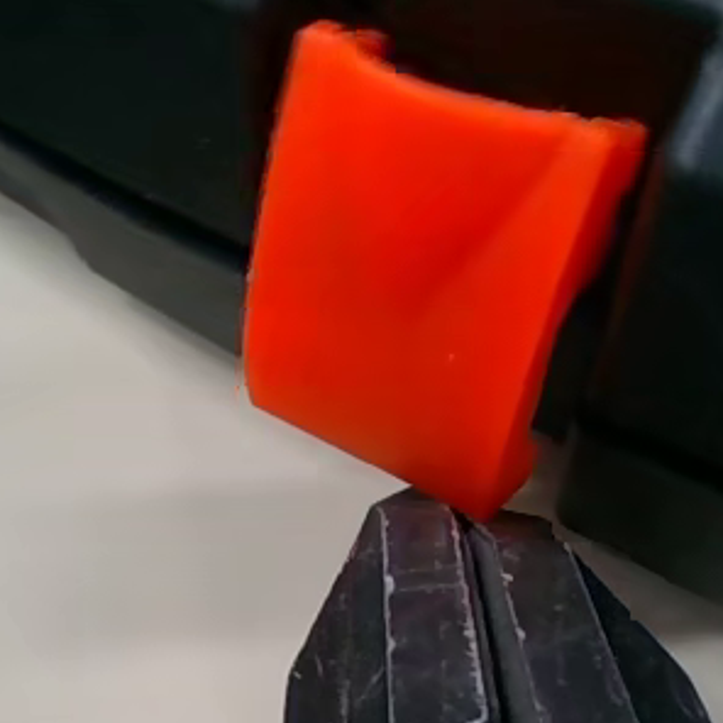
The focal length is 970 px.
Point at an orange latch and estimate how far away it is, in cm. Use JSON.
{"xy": [435, 221], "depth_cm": 7.4}
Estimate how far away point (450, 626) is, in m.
0.069
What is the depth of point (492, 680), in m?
0.066
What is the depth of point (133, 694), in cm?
11.0
